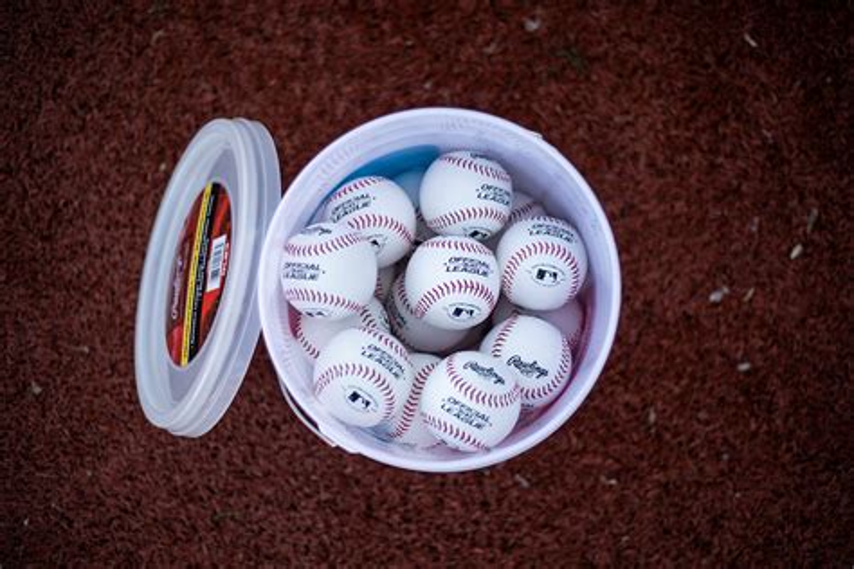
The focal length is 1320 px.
How far away from the viewer does the translucent plastic lid at 204,278 sit?
About 39.9 inches.
Where along the depth axis is the spot at 13,317, counting from the camera?
It's 49.8 inches away.
Depth reading at the pile of baseballs at 436,303?
It's 38.8 inches away.
Which of the spot at 694,339 or the white baseball at 471,402 is the shorter distance from the camera?
The white baseball at 471,402, I think.
Report the point-to-point distance between the spot at 768,69 and the pile of baseballs at 436,303.
Around 17.2 inches.
Tell me the distance from the camera to the white plastic bucket at 402,155.
I'd say 41.9 inches.
What's the distance to the red and yellow label at 199,274 from the camera position?
The red and yellow label at 199,274 sits about 40.2 inches away.
I'd like to know the distance between the white plastic bucket at 402,155 and the red and yellow label at 199,274.
Best guess: 7.4 inches.
